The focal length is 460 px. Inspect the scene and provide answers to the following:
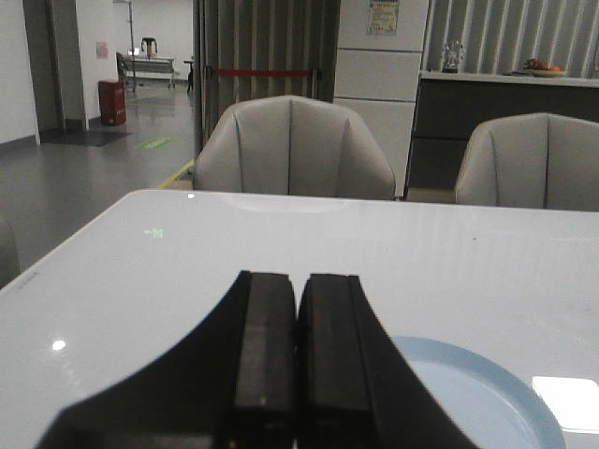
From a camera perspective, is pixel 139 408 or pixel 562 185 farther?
pixel 562 185

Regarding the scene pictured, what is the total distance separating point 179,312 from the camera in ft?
1.647

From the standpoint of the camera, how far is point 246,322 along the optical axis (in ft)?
0.298

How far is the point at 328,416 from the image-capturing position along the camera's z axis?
70 mm

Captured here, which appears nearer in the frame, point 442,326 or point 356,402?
point 356,402

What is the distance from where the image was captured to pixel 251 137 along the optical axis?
1146mm

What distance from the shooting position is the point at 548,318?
0.521m

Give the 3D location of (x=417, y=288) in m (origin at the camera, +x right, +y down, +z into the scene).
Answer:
(0.148, 0.107, 0.579)

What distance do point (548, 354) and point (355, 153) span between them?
73.9 centimetres

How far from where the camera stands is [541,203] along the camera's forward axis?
1.086m

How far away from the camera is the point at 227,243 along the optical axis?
693 mm

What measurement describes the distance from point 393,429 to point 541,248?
75.5 cm

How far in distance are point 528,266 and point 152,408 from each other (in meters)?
0.688

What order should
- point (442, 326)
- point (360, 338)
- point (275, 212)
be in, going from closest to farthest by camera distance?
point (360, 338) → point (442, 326) → point (275, 212)

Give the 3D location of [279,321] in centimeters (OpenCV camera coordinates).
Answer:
(-0.4, 2.4, 9.3)

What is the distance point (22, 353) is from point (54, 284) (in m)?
0.137

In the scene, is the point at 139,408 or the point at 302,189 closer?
the point at 139,408

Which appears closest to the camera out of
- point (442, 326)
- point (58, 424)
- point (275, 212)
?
point (58, 424)

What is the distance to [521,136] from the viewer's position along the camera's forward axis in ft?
3.550

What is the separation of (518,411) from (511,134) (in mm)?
837

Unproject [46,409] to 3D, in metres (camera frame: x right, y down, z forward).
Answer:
(-0.199, 0.161, 0.361)

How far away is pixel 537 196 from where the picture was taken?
108.3 cm
